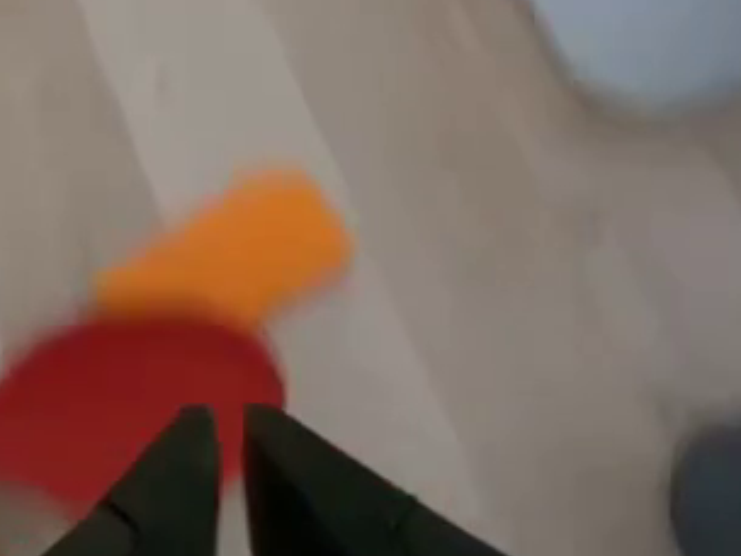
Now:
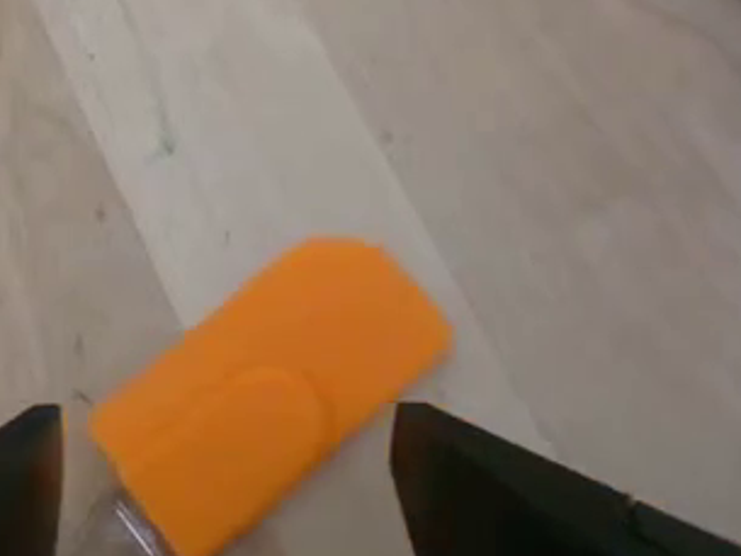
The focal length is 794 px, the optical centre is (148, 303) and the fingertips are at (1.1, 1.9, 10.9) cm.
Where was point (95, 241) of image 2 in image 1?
[104, 156]
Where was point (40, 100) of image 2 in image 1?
[69, 54]
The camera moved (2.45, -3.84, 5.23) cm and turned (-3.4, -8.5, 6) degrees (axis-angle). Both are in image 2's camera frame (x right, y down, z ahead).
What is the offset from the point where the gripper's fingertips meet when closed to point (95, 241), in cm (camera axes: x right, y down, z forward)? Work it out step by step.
Match in image 1: (104, 156)
Lens distortion: small
Corrected for the turn = (104, 156) rotated by (3.4, 8.5, -6) degrees = (204, 106)
Shift in y = 106 - 241 = -135 px
Pixels from centre = 106 - 303 = -197 px
Depth = (focal length * move down - pixels from centre * move ahead) / shift = (794 * (-3.84) - (-197) * 5.23) / (-135) = (-3048.96 - (-1030.31)) / (-135) = -2018.65 / (-135) = 15.0 cm
Right of the camera = (x - centre x) * depth / focal length = (95 - 148) * 15.0 / 794 = -1.0 cm
Down from the camera = (y - centre y) * depth / focal length = (241 - 303) * 15.0 / 794 = -1.2 cm
From the fingertips = (right, down, depth) - fingertips = (-1.0, -1.2, 15.0) - (1.1, 1.9, 10.9) = (-2.1, -3.1, 4.1) cm
Would the fingertips close on that exact spot? no
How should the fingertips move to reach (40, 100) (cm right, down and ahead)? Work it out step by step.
Match in image 1: (69, 54)
Lens distortion: small
Corrected for the turn = (69, 54) rotated by (3.4, 8.5, -6) degrees = (158, 7)
Shift in x = 158 - 40 = 118 px
Pixels from centre = 158 - 148 = 10 px
Depth = (focal length * move right - pixels from centre * move ahead) / shift = (794 * 2.45 - 10 * 5.23) / 118 = (1945.3 - 52.3) / 118 = 1893 / 118 = 16.0 cm
Right of the camera = (x - centre x) * depth / focal length = (40 - 148) * 16.0 / 794 = -2.2 cm
Down from the camera = (y - centre y) * depth / focal length = (100 - 303) * 16.0 / 794 = -4.1 cm
From the fingertips = (right, down, depth) - fingertips = (-2.2, -4.1, 16.0) - (1.1, 1.9, 10.9) = (-3.3, -6.0, 5.1) cm
Would the fingertips close on that exact spot? no
